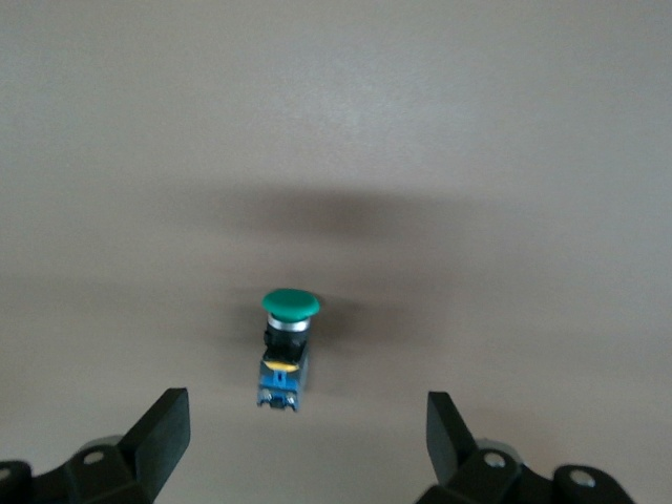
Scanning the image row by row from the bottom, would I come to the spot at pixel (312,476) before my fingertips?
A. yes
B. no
A
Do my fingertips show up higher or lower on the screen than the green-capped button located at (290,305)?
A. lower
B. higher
A
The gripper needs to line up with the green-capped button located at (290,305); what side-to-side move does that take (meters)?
0.020 m to the left
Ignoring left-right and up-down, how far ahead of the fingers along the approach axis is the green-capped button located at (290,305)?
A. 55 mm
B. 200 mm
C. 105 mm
C
